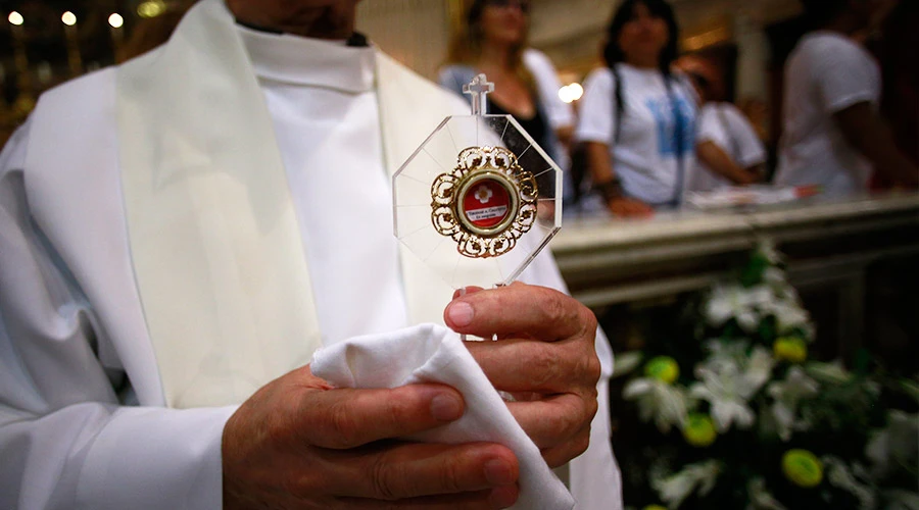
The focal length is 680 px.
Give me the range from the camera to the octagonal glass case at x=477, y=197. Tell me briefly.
I'd say 20.1 inches.

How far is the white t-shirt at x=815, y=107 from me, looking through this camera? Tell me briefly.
The camera is 68.3 inches from the white t-shirt at x=815, y=107.

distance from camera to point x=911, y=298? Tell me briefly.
About 57.3 inches.

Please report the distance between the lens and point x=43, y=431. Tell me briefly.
I'd estimate 23.2 inches.

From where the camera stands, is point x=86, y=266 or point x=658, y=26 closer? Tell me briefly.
point x=86, y=266

